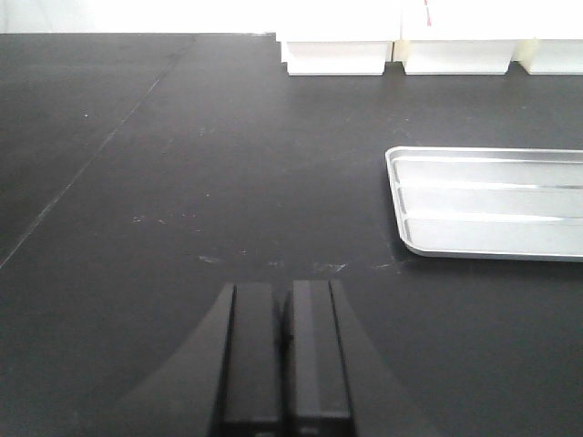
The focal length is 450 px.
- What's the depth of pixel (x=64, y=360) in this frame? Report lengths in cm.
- 26.0 cm.
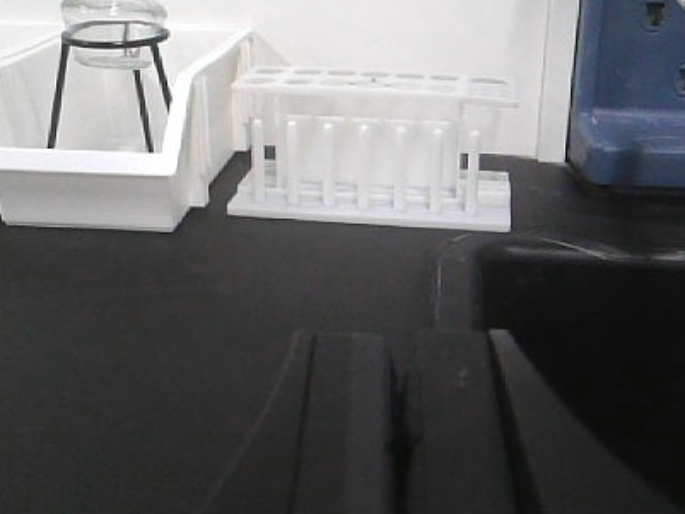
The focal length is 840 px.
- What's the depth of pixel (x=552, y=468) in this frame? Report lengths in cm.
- 8.5 cm.
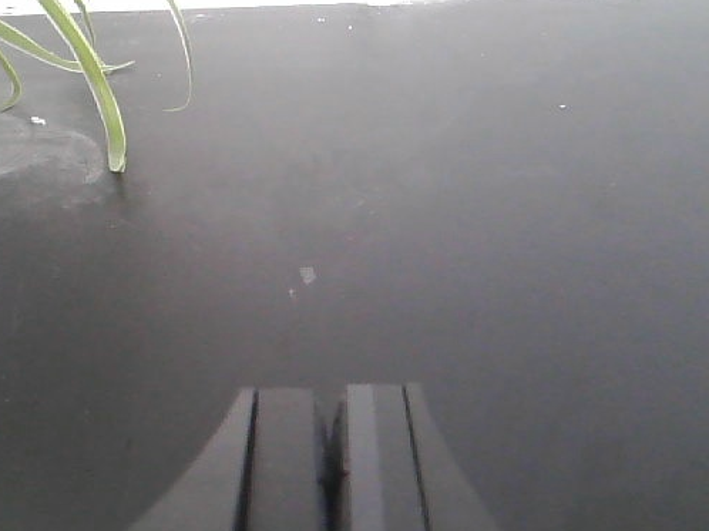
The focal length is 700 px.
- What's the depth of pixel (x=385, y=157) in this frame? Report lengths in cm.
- 48.2 cm.
